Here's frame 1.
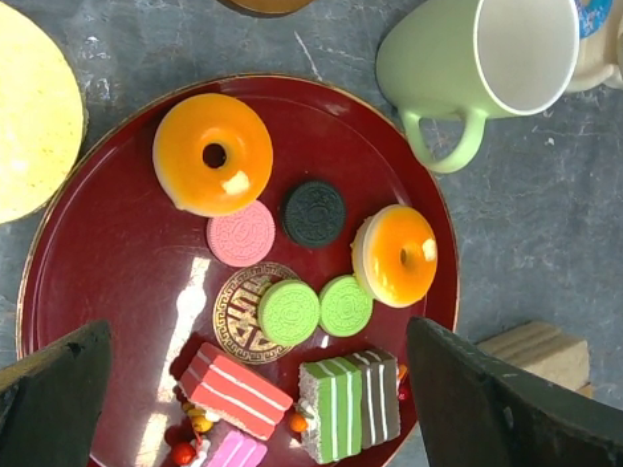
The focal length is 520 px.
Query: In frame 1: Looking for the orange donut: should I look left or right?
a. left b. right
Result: a
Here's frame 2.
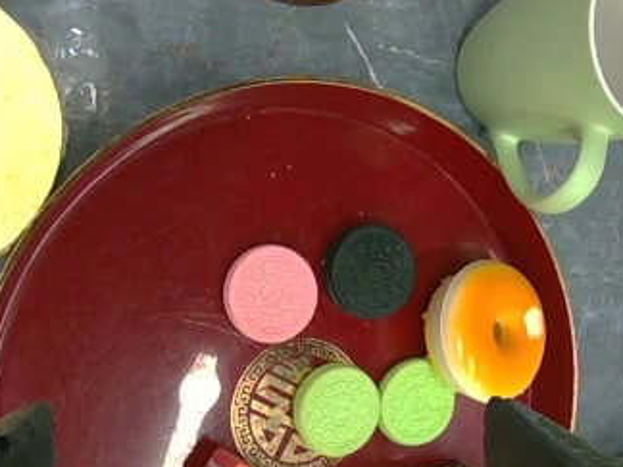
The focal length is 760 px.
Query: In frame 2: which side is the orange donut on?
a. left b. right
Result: b
